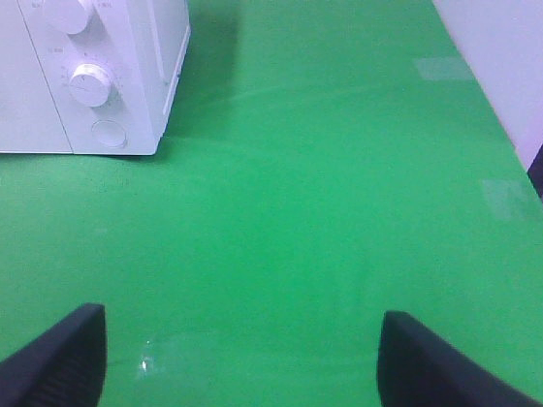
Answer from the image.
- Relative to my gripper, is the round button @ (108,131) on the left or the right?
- Left.
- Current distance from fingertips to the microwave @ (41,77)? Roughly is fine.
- Approx. 0.43 m.
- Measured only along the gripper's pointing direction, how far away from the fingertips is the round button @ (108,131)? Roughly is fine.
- Approx. 0.40 m.
